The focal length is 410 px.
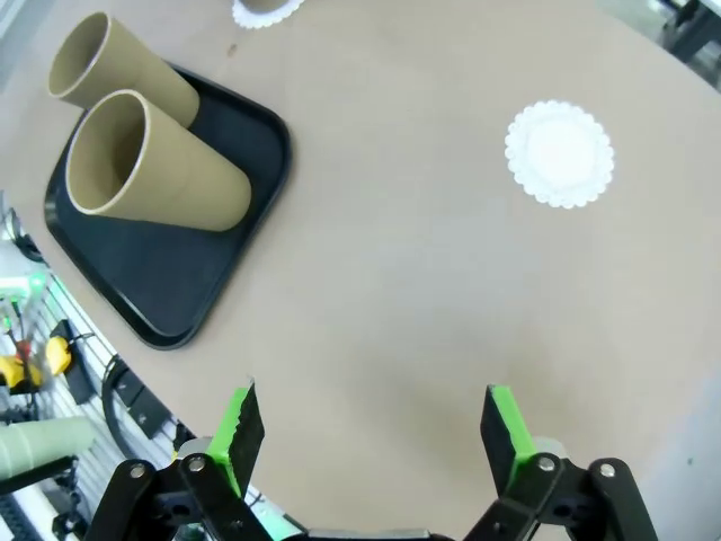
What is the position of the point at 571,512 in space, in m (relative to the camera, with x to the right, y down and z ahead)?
(0.053, 0.058, 0.081)

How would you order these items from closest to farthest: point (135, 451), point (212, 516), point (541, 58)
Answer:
point (212, 516) < point (541, 58) < point (135, 451)

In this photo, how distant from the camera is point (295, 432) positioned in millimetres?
350

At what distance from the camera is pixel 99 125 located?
0.790 ft

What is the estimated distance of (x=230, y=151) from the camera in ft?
1.231

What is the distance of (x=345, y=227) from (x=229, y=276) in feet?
0.398

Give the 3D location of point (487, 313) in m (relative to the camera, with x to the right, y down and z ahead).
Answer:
(0.102, 0.027, 0.318)

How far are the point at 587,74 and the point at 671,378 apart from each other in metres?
0.286

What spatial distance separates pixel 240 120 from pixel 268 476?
0.352 meters

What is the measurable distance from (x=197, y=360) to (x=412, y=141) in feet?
0.953

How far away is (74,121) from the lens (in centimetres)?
44.6

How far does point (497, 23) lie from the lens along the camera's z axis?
323mm

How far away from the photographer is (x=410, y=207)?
0.336m

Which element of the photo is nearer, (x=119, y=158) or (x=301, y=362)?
(x=119, y=158)

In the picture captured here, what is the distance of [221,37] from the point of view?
1.283ft

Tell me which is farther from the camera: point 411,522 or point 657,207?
point 411,522

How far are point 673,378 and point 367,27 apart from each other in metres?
0.439

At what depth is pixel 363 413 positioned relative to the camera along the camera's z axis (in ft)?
1.107

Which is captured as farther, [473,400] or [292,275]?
[292,275]

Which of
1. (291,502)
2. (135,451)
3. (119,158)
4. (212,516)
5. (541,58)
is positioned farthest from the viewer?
(135,451)

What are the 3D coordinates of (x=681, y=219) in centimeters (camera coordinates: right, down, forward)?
(28.5, -5.5, 28.0)

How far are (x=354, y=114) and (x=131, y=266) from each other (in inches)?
11.33

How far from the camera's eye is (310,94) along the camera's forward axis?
361 millimetres
